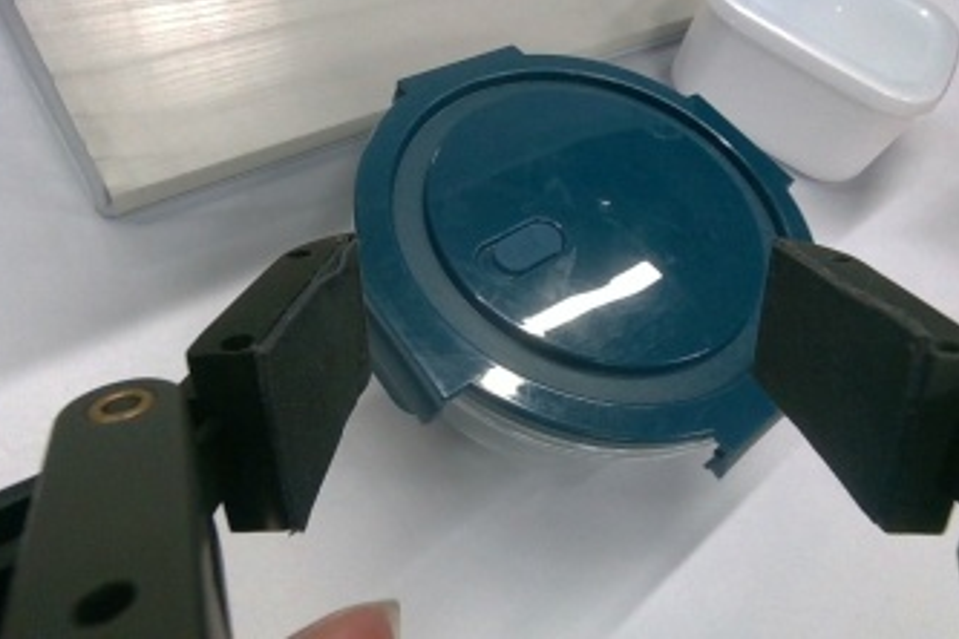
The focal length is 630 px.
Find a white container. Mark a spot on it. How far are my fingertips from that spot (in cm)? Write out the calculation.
Where the fingertips would meet: pixel (577, 305), depth ~ 11.2 cm
White container: pixel (819, 53), depth ~ 28.0 cm
Forward = object depth - fingertip depth = 28.0 - 11.2 = 16.8 cm
Right of the fingertips ~ 12.4 cm
Down from the fingertips ~ -11.0 cm
Total distance = sqrt(forward**2 + right**2 + down**2) = sqrt(16.8**2 + 12.4**2 + (-11.0)**2) = 23.6 cm
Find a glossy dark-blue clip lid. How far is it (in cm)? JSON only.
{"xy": [574, 208], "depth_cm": 18.9}
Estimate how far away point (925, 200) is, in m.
0.349
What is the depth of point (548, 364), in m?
0.162
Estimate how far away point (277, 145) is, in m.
0.247
